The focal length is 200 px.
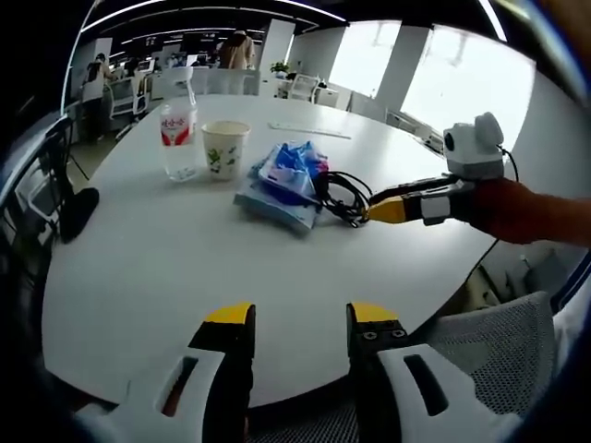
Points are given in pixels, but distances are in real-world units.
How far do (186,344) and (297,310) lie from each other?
0.11 metres

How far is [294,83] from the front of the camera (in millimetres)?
2652

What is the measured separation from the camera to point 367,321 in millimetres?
88

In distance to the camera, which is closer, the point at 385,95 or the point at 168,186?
the point at 168,186

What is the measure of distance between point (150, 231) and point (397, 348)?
10.09 inches

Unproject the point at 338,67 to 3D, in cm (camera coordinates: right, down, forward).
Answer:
(80.8, -335.3, 326.4)

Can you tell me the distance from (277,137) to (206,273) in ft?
1.29

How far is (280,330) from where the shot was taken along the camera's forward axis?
152mm

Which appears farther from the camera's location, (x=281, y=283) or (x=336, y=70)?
(x=336, y=70)

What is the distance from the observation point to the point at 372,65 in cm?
255.0

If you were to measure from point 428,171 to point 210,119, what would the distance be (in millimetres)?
820

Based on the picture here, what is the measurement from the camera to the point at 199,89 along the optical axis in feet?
2.61

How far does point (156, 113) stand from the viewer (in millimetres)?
481

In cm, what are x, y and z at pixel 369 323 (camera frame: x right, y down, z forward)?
(3.5, 5.3, 8.6)

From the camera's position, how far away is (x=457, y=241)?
339 millimetres

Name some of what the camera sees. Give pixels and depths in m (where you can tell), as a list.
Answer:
- round white table (166,268): 0.161 m
- coiled black cable (343,194)
- grey mesh chair (499,369)
- long white strip (309,129): 0.579 m
- clear water bottle (175,138)
- bright blue packet (288,171): 0.261 m

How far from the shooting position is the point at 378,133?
87.5cm

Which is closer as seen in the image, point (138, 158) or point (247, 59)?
point (138, 158)
